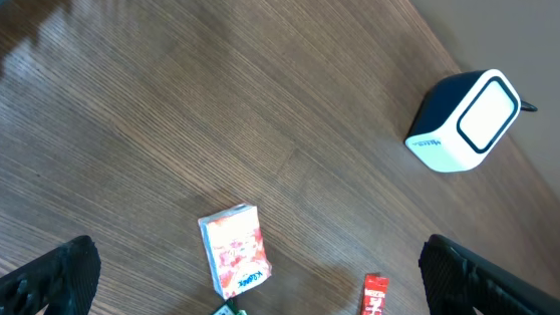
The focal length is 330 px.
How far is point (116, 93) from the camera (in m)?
0.281
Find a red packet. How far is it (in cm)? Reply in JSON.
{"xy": [375, 286], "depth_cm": 40.8}
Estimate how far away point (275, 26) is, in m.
0.356
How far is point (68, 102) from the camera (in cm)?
26.4
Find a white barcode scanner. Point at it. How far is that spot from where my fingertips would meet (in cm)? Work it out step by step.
Where the fingertips would meet: at (259, 253), depth ≈ 9.5 cm
White barcode scanner: at (472, 105), depth ≈ 39.1 cm
Ahead = object depth − fingertip depth = 39.1 − 9.5 = 29.6 cm
Right of the fingertips ≈ 25.4 cm
Down from the fingertips ≈ -7.3 cm
Distance = √(ahead² + right² + down²) = √(29.6² + 25.4² + (-7.3)²) = 39.7 cm
